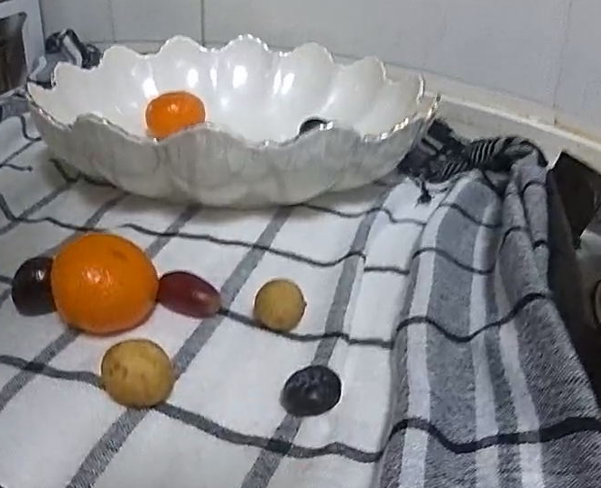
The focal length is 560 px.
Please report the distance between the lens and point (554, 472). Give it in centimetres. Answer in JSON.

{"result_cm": 16.3}

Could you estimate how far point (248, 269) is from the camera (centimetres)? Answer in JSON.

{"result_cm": 28.3}

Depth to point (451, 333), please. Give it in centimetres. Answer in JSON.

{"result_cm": 23.9}

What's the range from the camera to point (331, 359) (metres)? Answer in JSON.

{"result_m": 0.222}

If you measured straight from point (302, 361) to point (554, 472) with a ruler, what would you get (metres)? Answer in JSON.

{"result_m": 0.110}

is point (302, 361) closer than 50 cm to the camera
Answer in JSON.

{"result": true}

